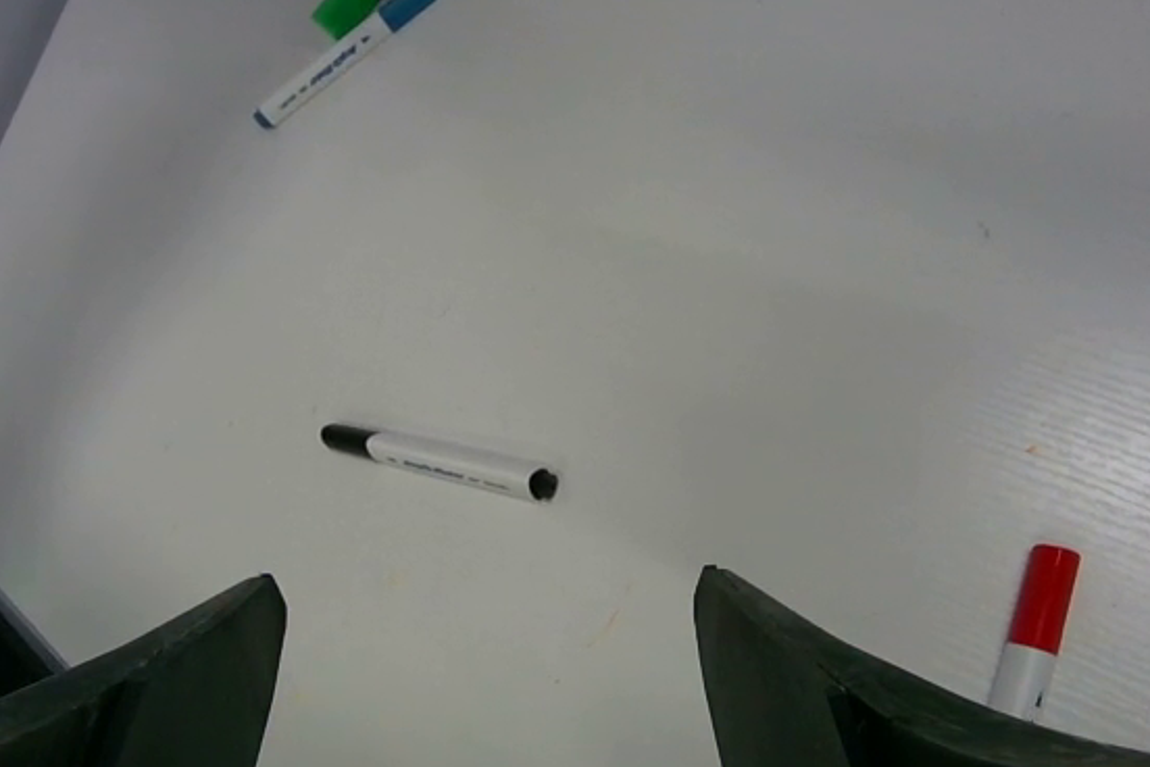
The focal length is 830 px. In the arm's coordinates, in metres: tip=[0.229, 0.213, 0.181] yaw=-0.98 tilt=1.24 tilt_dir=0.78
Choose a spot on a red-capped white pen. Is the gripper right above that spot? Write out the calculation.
Red-capped white pen: pixel (1028, 659)
Spot straight below the gripper: (729, 665)
Error right in the picture ≈ 0.087 m
Error up in the picture ≈ -0.004 m
Picture right, in the arm's axes = (cos(yaw), sin(yaw)) = (cos(-0.98), sin(-0.98)) = (0.557, -0.830)
Picture up, in the arm's axes = (-sin(yaw), cos(yaw)) = (0.830, 0.557)
Move = error right × picture right + error up × picture up = 0.087 × (0.557, -0.830) + (-0.004) × (0.830, 0.557) = (0.045, -0.074) m
Target = tip + move = (0.229, 0.213) + (0.045, -0.074) = (0.274, 0.139) m
Length of the move = √(0.045² + (-0.074)²) = 0.087 m
Lined up (within 0.02 m)? 0.087 ≥ 0.02, so no
